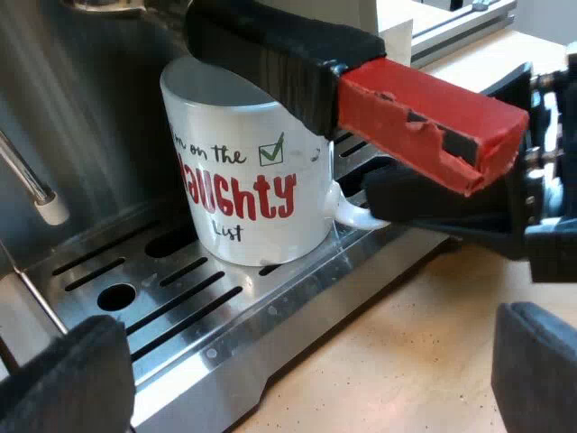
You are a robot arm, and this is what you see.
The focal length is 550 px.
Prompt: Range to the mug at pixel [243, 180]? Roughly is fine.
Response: 26cm

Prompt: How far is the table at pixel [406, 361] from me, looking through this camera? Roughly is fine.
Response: 31cm

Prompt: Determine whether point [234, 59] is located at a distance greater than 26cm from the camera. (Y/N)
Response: N

